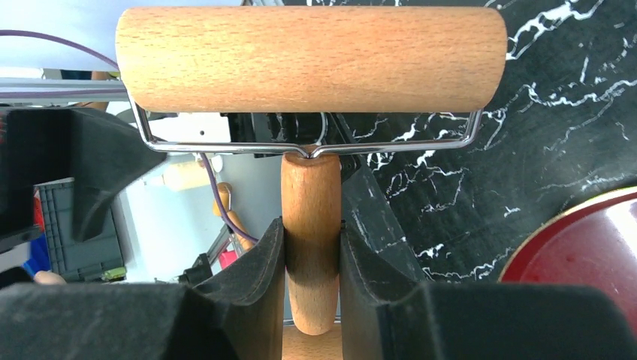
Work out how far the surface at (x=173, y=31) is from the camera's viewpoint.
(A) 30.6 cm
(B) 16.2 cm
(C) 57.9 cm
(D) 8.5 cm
(D) 8.5 cm
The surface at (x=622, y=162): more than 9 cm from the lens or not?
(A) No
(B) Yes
(B) Yes
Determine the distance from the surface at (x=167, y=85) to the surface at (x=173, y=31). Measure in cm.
1.4 cm.
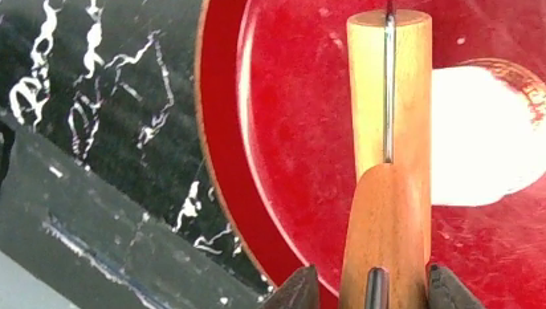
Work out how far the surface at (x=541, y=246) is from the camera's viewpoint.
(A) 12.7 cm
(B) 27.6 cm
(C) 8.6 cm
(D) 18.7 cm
(B) 27.6 cm
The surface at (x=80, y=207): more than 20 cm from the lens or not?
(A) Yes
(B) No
(A) Yes
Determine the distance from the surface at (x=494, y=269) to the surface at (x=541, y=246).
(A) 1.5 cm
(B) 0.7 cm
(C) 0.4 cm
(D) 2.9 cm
(D) 2.9 cm
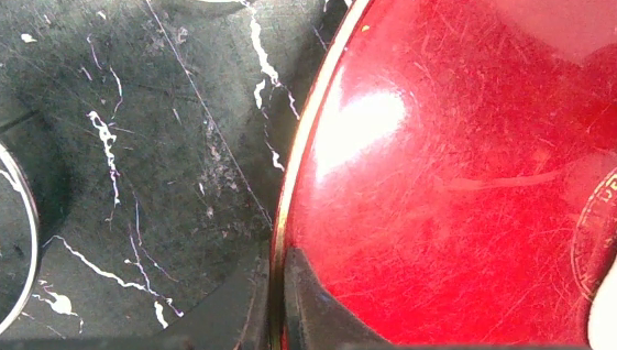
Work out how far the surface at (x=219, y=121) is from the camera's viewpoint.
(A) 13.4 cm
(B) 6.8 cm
(A) 13.4 cm
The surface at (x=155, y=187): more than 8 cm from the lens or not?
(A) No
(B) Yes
(B) Yes
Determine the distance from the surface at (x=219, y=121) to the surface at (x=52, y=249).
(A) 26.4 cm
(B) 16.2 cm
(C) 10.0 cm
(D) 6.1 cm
(D) 6.1 cm
